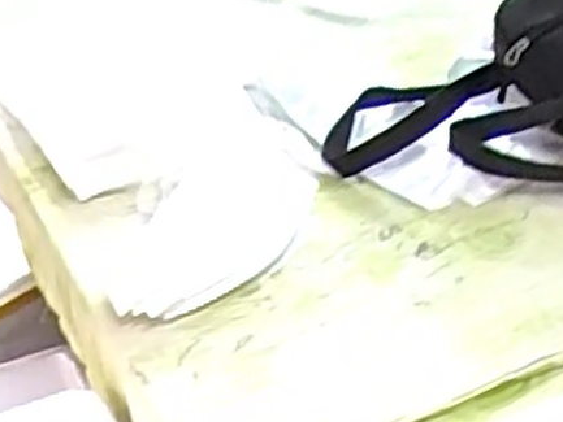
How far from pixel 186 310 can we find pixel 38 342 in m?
0.762

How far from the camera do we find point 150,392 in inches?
26.19

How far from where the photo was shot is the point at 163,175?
903 mm

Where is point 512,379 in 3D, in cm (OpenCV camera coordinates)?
(14.1, 10.3, 59.1)

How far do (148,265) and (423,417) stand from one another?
379mm

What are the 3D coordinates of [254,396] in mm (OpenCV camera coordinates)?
(-18, 121, 641)

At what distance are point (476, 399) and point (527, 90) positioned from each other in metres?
0.355

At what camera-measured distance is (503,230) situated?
0.758 m

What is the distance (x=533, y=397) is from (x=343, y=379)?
11.9cm

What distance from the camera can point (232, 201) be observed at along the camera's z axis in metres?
0.842

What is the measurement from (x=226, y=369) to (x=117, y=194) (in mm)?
319

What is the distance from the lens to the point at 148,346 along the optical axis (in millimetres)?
705

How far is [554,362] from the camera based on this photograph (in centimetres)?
60.1

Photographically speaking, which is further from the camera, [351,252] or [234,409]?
[351,252]

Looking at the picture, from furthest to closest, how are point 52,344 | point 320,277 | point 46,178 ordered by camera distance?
point 52,344
point 46,178
point 320,277

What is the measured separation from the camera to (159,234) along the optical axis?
864 millimetres

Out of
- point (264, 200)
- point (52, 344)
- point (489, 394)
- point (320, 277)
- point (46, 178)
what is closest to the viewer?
point (489, 394)

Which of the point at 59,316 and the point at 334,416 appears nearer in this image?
the point at 334,416

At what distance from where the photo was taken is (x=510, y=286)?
2.251ft

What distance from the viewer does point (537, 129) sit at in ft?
2.670

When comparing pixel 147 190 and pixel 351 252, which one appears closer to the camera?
pixel 351 252

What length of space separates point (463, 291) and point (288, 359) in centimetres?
13.4

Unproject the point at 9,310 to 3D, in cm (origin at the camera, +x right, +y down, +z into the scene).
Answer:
(-40.8, 15.1, 150.8)
